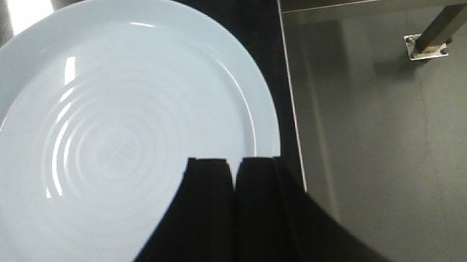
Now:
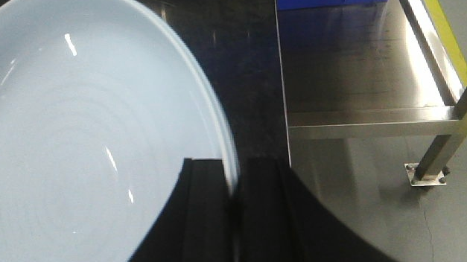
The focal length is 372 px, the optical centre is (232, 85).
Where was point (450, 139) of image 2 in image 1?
[464, 8]
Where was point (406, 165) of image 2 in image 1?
[406, 38]
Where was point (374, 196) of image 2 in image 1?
[368, 72]
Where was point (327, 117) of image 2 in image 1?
out of view
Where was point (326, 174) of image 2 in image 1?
[318, 54]
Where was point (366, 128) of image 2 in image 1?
[368, 5]
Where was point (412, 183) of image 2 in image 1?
[411, 57]
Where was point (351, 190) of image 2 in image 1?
[344, 69]
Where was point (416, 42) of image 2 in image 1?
out of view
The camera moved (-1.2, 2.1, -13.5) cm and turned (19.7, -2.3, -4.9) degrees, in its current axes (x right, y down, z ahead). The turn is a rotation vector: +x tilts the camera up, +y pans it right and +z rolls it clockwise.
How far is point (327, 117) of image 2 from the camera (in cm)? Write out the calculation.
Same point in image 1: out of view, so can't triangulate
Depth ≈ 83.4 cm
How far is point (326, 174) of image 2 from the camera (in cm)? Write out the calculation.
Same point in image 1: (318, 54)
Lens distortion: small
Without the rotation = (318, 54) rotated by (-19.7, 2.3, 4.9) degrees = (334, 193)
Disparity in y = 193 - 174 = 19 px
Pixels from centre = 193 - 85 = 108 px
Depth = (focal length * move down - pixels from centre * move ahead) / disparity = (372 * 2.1 - 108 * (-13.5)) / 19 = (781.2 - (-1458)) / 19 = 2239.2 / 19 = 117.9 cm
